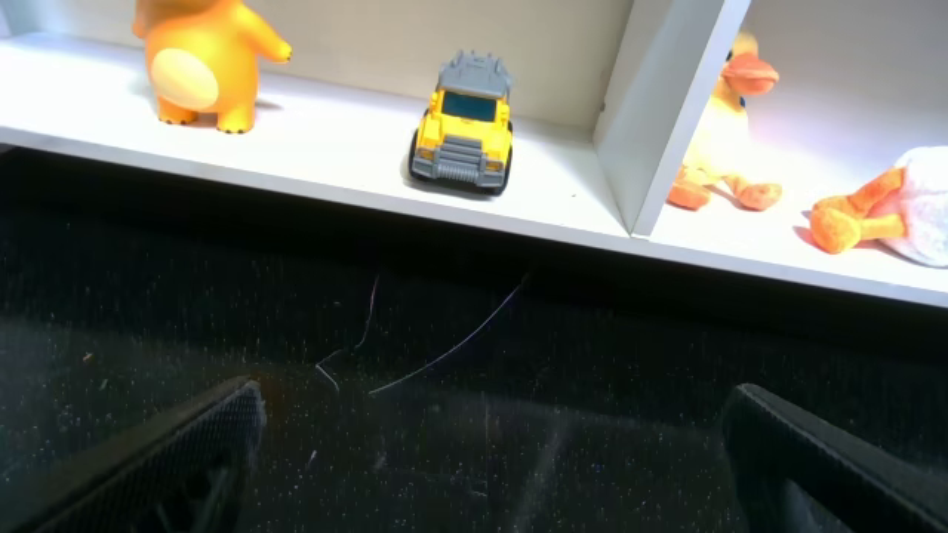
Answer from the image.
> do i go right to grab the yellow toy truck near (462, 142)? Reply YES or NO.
NO
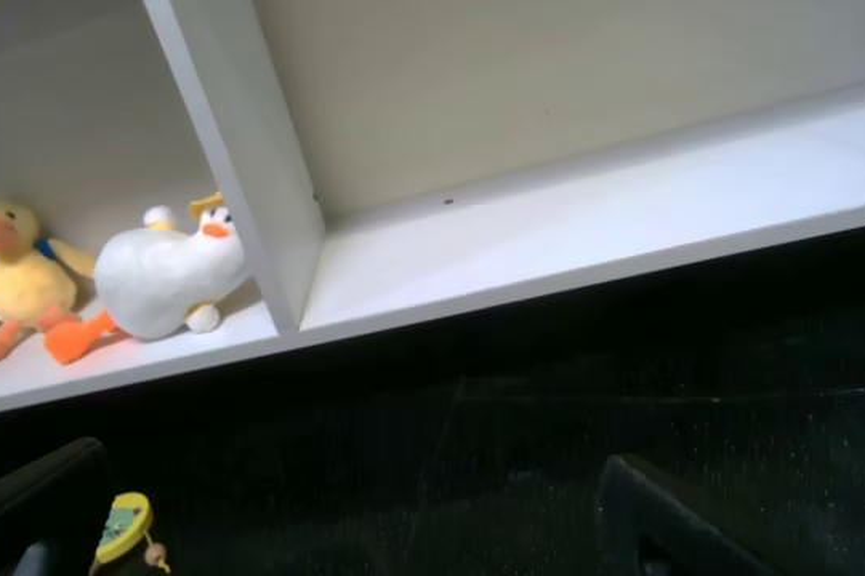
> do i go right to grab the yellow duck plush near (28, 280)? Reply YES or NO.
NO
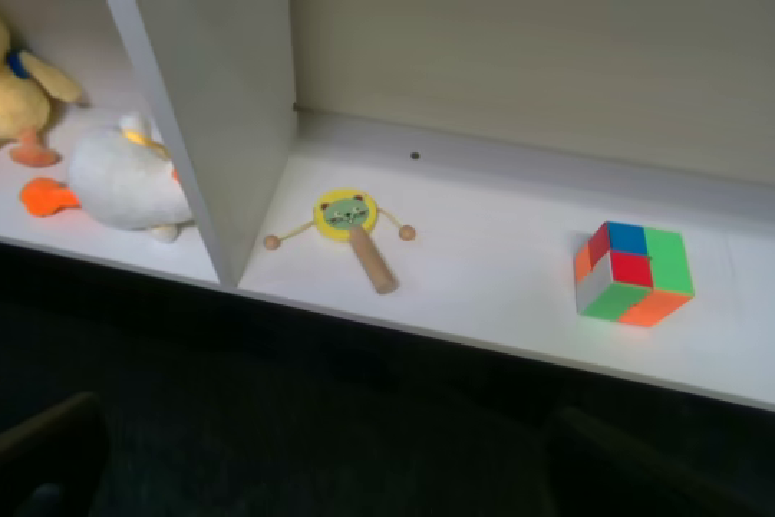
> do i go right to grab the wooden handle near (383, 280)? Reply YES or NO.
YES
